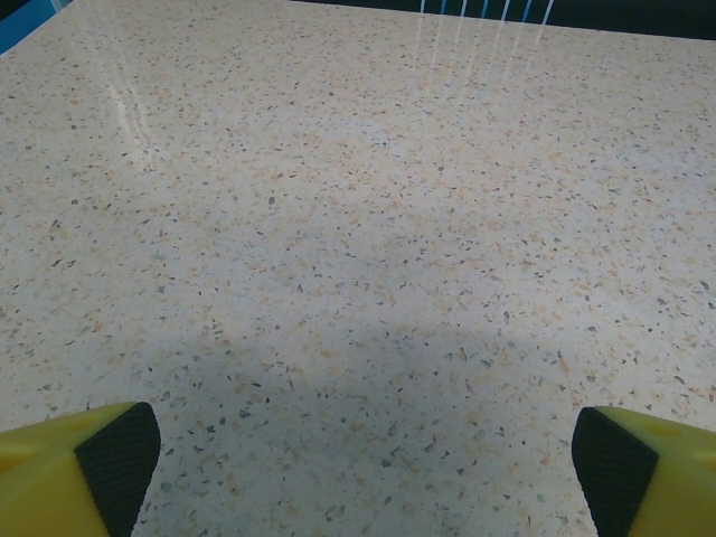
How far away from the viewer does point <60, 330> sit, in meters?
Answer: 0.176 meters from the camera.
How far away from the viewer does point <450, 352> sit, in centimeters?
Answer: Maybe 17.6 centimeters.
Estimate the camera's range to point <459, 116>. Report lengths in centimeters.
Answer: The camera is 27.8 centimeters from point <459, 116>.
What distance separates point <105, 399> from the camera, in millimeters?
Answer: Somewhere near 160 millimeters.
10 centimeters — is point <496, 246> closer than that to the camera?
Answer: No
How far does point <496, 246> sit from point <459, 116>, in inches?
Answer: ~4.3 inches
